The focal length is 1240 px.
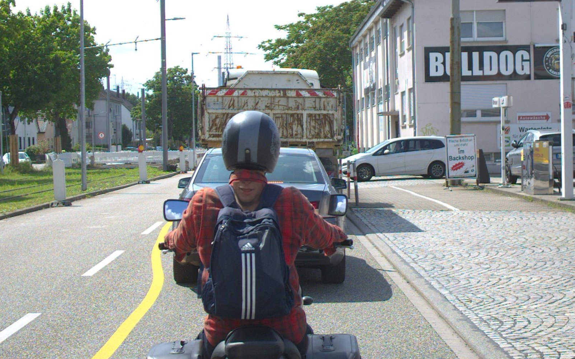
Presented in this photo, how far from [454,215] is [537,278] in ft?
34.0

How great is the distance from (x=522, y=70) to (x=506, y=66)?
2.22ft

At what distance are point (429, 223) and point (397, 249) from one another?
4.99 meters

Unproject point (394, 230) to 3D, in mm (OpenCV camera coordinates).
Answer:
(1793, 850, 20675)

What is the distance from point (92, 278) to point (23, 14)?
4768 cm

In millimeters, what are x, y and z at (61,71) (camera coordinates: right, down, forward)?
(-13694, -6502, 75070)

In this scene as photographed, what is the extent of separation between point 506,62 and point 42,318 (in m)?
40.6

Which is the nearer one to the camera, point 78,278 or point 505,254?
point 78,278

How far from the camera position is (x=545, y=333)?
957 centimetres

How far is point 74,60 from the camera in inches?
2937

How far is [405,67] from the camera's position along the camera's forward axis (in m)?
59.1

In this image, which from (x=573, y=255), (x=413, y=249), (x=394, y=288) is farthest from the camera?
(x=413, y=249)

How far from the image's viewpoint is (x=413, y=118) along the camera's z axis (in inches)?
2199

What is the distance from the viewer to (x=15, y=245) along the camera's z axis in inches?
741

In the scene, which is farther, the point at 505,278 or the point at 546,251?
the point at 546,251

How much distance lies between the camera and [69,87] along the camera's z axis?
7554 cm

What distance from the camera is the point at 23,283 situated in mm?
13569

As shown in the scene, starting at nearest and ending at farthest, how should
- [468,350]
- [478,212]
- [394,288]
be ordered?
[468,350], [394,288], [478,212]

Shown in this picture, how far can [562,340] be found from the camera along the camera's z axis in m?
9.35

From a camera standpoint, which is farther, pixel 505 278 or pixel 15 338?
pixel 505 278

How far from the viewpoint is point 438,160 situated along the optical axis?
4638 cm

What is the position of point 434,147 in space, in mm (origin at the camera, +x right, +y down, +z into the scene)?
(5552, -1190, 46582)

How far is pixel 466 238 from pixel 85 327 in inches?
365
